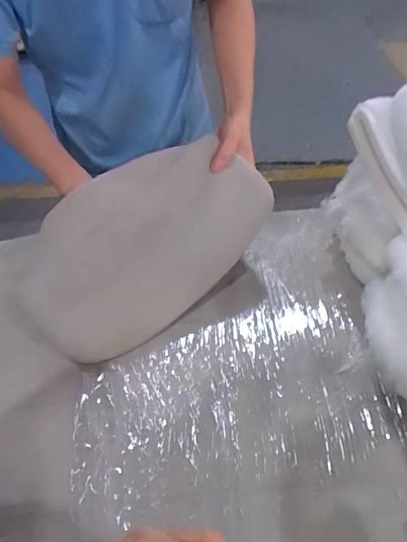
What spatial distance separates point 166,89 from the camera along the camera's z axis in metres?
0.910

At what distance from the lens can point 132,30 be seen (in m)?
0.785

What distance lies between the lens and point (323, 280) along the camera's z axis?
0.813 meters

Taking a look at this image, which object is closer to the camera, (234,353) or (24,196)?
(234,353)

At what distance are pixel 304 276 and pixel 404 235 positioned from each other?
222 mm

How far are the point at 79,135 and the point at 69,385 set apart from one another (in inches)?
20.86

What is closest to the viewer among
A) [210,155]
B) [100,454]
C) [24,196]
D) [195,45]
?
[100,454]

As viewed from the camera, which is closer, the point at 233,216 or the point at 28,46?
the point at 233,216

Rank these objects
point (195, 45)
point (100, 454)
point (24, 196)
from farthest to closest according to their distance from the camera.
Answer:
point (24, 196) → point (195, 45) → point (100, 454)

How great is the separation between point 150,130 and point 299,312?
0.487 meters

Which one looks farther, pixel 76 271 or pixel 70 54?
pixel 70 54

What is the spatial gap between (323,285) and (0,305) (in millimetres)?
585

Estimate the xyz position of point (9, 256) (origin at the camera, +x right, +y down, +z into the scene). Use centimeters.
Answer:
(-39.3, -2.6, 88.8)

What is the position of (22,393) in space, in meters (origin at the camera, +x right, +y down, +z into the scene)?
(-0.270, 0.183, 0.623)

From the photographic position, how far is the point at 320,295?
0.803m

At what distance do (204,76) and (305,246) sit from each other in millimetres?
404

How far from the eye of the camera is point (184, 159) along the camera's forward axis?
778 mm

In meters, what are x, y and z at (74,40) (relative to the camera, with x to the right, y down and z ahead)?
(-0.213, -0.371, 0.777)

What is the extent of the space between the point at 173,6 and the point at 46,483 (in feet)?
2.499

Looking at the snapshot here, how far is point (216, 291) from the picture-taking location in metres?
0.801

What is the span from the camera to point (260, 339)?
0.721 meters

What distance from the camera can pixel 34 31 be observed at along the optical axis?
0.760 m

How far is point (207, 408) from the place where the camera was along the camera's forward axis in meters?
0.632
